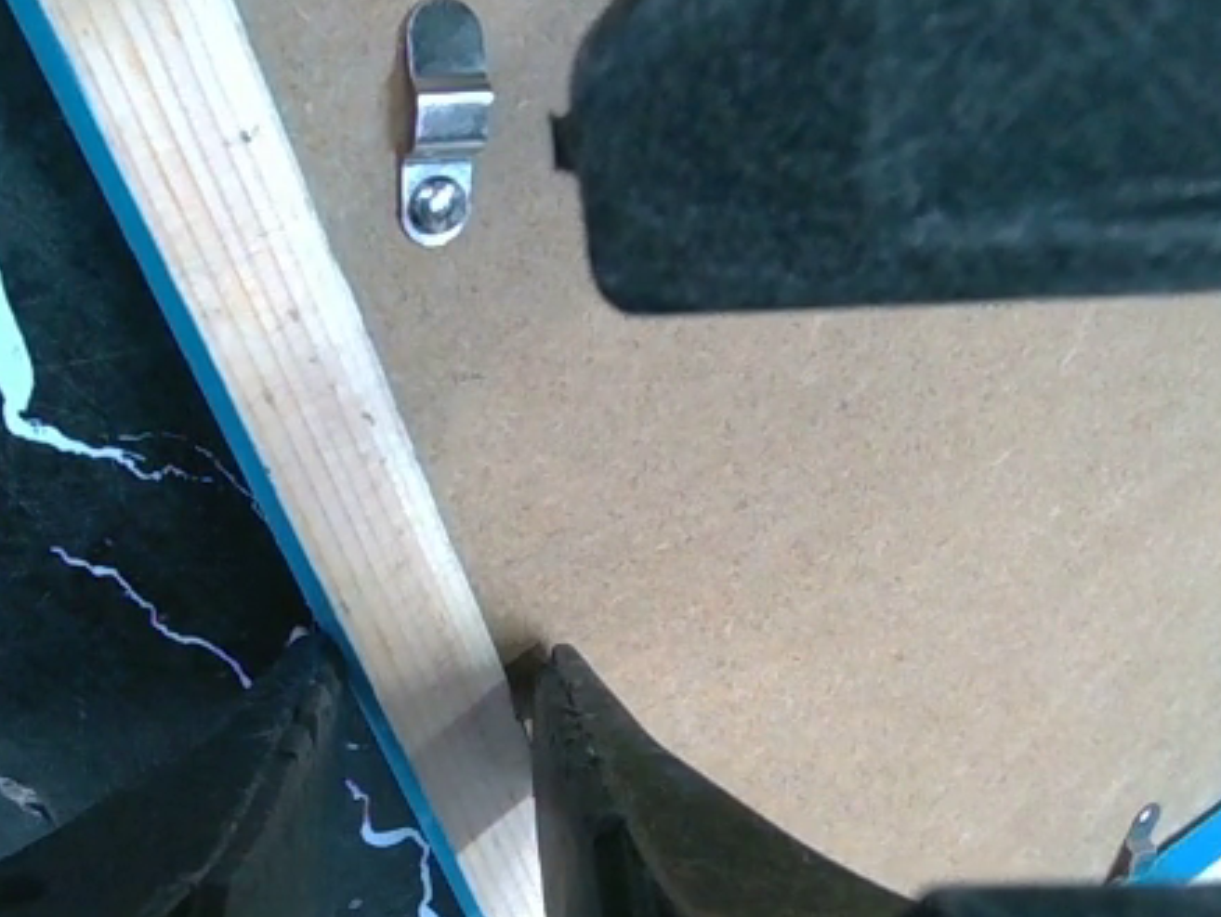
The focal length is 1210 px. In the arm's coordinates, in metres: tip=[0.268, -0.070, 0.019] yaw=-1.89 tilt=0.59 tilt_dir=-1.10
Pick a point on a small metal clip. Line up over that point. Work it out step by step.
Small metal clip: pixel (447, 73)
Spot straight below the gripper: (435, 659)
Error right in the image ≈ -0.002 m
Error up in the image ≈ 0.069 m
Image right, in the arm's axes = (cos(yaw), sin(yaw)) = (cos(-1.89), sin(-1.89)) = (-0.314, -0.949)
Image up, in the arm's axes = (-sin(yaw), cos(yaw)) = (0.949, -0.314)
Move = error right × image right + error up × image up = -0.002 × (-0.314, -0.949) + 0.069 × (0.949, -0.314) = (0.066, -0.020) m
Target = tip + move = (0.268, -0.070) + (0.066, -0.020) = (0.334, -0.090) m
Length of the move = √(0.066² + (-0.020)²) = 0.069 m
Lined up to begin with (within 0.02 m)? 0.069 ≥ 0.02, so no
